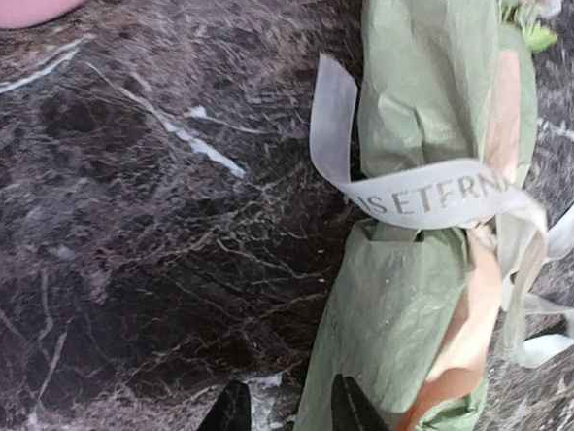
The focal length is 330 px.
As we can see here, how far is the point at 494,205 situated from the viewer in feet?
0.361

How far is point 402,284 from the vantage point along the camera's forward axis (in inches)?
4.37

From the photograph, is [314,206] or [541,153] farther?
[541,153]

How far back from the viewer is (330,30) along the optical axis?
185mm

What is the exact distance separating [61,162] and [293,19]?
0.518 ft

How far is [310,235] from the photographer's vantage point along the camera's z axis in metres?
0.163

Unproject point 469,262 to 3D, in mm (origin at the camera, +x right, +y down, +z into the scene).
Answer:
(71, 18, 116)

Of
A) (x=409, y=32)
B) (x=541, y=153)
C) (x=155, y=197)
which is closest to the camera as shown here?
(x=409, y=32)

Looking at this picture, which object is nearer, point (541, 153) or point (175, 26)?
point (175, 26)

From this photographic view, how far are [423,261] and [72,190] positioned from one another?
0.164 meters

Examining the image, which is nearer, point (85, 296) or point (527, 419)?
point (85, 296)

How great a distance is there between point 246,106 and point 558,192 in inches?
9.56

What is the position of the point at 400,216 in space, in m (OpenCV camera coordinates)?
(0.042, 0.000, 0.120)

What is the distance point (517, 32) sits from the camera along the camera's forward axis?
15.1cm

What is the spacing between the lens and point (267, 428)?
0.470ft

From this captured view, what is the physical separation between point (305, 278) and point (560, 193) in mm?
220

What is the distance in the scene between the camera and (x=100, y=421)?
0.128 meters

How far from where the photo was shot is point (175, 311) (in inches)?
5.74

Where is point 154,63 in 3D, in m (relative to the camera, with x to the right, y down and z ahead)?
(-0.073, -0.084, 0.163)

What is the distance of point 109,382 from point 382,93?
185 mm

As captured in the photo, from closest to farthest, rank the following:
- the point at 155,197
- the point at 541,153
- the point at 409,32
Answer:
the point at 409,32, the point at 155,197, the point at 541,153

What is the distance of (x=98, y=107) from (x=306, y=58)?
0.120 metres

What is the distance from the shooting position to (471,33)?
11.2 cm
